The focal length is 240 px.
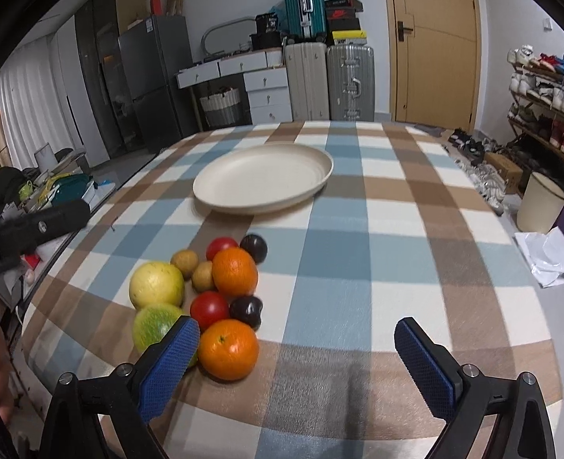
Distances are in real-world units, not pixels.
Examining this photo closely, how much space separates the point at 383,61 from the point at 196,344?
241.0cm

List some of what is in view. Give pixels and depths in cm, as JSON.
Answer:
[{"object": "checked tabletop", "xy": [363, 256], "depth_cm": 21.7}, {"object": "empty plate", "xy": [263, 176], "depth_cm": 35.7}]

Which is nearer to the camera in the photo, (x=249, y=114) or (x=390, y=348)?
(x=390, y=348)

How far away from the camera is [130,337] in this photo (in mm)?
175

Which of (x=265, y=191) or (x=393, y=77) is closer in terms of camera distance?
(x=265, y=191)

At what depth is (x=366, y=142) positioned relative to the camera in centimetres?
44.5

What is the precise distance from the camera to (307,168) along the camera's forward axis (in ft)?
1.18

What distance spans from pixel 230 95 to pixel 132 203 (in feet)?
5.84

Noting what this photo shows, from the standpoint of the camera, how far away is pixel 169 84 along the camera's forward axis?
1705 millimetres

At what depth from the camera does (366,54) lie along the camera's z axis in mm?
1307

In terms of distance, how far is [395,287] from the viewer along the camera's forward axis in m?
0.18

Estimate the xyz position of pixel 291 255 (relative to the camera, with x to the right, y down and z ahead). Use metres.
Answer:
(0.009, 0.025, 0.230)

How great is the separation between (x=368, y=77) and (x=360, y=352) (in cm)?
184.3

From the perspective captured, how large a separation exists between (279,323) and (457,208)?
10.46 inches

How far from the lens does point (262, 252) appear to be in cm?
22.1

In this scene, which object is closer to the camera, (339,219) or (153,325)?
(153,325)

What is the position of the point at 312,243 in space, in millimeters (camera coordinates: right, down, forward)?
(30, 14, 239)

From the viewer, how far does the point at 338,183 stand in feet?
1.06
